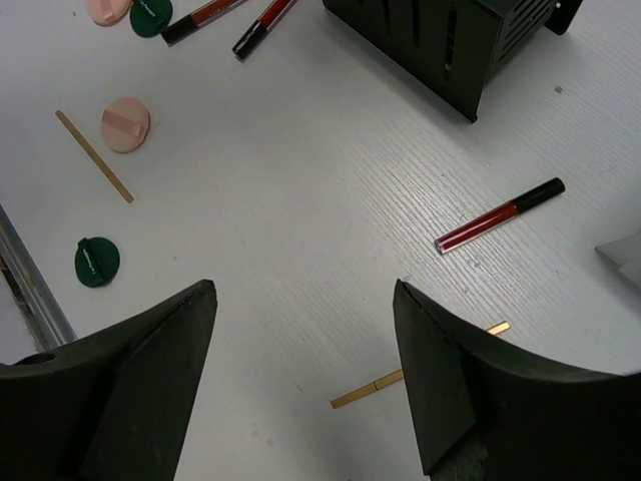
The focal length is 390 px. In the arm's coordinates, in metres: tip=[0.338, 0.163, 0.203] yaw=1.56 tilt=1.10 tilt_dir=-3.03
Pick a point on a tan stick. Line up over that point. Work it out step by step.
Tan stick: at (390, 380)
Spot straight below the gripper: (365, 308)
Error right in the picture ≈ 0.019 m
Error up in the picture ≈ -0.057 m
Picture right, in the arm's axes = (cos(yaw), sin(yaw)) = (cos(1.56), sin(1.56)) = (0.011, 1.000)
Picture up, in the arm's axes = (-sin(yaw), cos(yaw)) = (-1.000, 0.011)
Move = error right × picture right + error up × picture up = 0.019 × (0.011, 1.000) + (-0.057) × (-1.000, 0.011) = (0.057, 0.018) m
Goal = tip + move = (0.338, 0.163) + (0.057, 0.018) = (0.395, 0.181) m
Length of the move = √(0.057² + 0.018²) = 0.060 m
Lined up already (within 0.02 m)? 0.060 ≥ 0.02, so no
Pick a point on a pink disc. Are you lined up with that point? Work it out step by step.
Pink disc: at (126, 124)
Spot straight below the gripper: (365, 308)
Error right in the picture ≈ -0.245 m
Error up in the picture ≈ 0.188 m
Picture right, in the arm's axes = (cos(yaw), sin(yaw)) = (cos(1.56), sin(1.56)) = (0.011, 1.000)
Picture up, in the arm's axes = (-sin(yaw), cos(yaw)) = (-1.000, 0.011)
Move = error right × picture right + error up × picture up = -0.245 × (0.011, 1.000) + 0.188 × (-1.000, 0.011) = (-0.191, -0.243) m
Goal = tip + move = (0.338, 0.163) + (-0.191, -0.243) = (0.147, -0.080) m
Length of the move = √((-0.191)² + (-0.243)²) = 0.309 m
Lined up (within 0.02 m)? 0.309 ≥ 0.02, so no
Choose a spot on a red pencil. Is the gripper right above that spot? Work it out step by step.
Red pencil: at (501, 214)
Spot straight below the gripper: (365, 308)
Error right in the picture ≈ 0.109 m
Error up in the picture ≈ 0.071 m
Picture right, in the arm's axes = (cos(yaw), sin(yaw)) = (cos(1.56), sin(1.56)) = (0.011, 1.000)
Picture up, in the arm's axes = (-sin(yaw), cos(yaw)) = (-1.000, 0.011)
Move = error right × picture right + error up × picture up = 0.109 × (0.011, 1.000) + 0.071 × (-1.000, 0.011) = (-0.070, 0.110) m
Goal = tip + move = (0.338, 0.163) + (-0.070, 0.110) = (0.268, 0.273) m
Length of the move = √((-0.070)² + 0.110²) = 0.130 m
Lined up (within 0.02 m)? 0.130 ≥ 0.02, so no
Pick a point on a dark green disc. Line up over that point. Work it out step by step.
Dark green disc: at (97, 262)
Spot straight below the gripper: (365, 308)
Error right in the picture ≈ -0.273 m
Error up in the picture ≈ 0.046 m
Picture right, in the arm's axes = (cos(yaw), sin(yaw)) = (cos(1.56), sin(1.56)) = (0.011, 1.000)
Picture up, in the arm's axes = (-sin(yaw), cos(yaw)) = (-1.000, 0.011)
Move = error right × picture right + error up × picture up = -0.273 × (0.011, 1.000) + 0.046 × (-1.000, 0.011) = (-0.049, -0.272) m
Goal = tip + move = (0.338, 0.163) + (-0.049, -0.272) = (0.289, -0.109) m
Length of the move = √((-0.049)² + (-0.272)²) = 0.276 m
Lined up already (within 0.02 m)? 0.276 ≥ 0.02, so no
